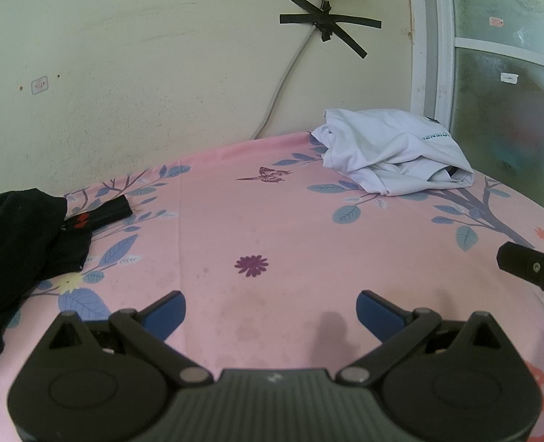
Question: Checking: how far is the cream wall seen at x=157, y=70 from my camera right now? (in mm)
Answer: about 378 millimeters

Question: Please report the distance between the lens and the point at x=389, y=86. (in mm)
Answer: about 547 millimeters

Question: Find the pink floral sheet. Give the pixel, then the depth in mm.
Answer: x=267, y=216, 297 millimeters

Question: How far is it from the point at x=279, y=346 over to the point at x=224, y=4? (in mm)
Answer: about 505 millimeters

